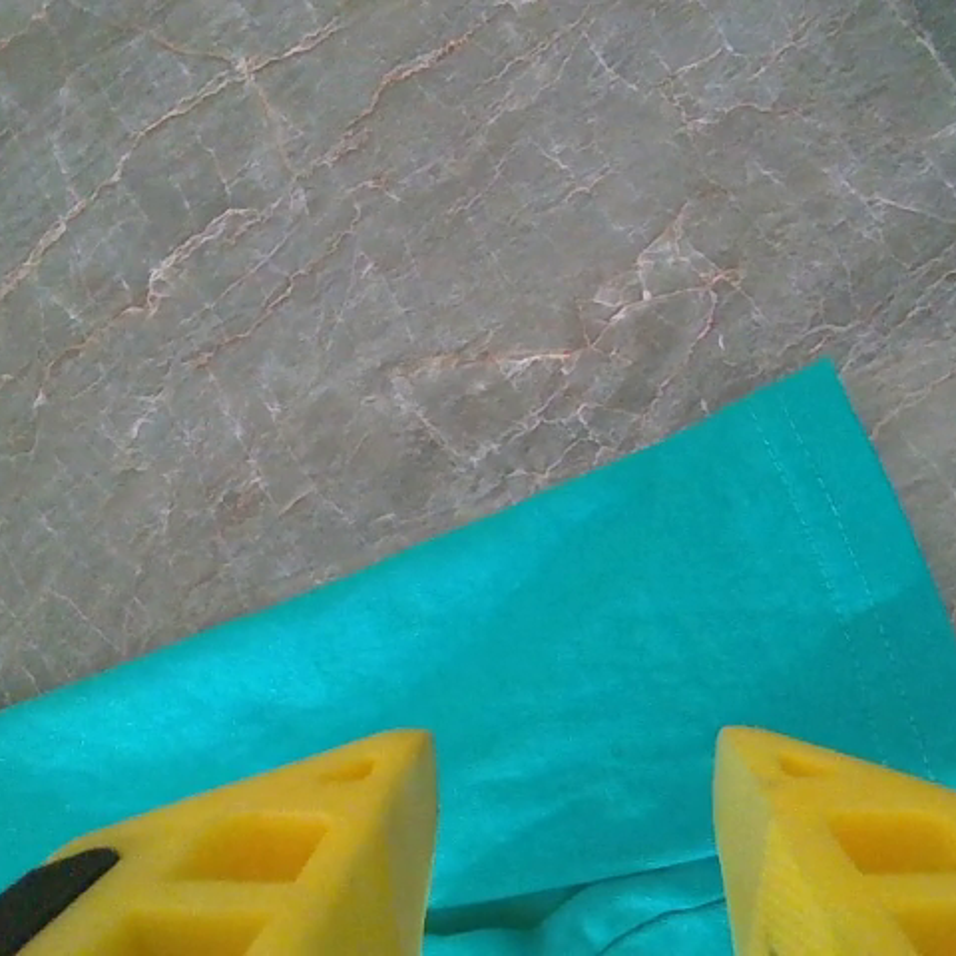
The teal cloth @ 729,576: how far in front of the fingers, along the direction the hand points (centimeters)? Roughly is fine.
7 centimeters
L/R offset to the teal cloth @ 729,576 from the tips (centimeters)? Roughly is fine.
right: 3 centimeters
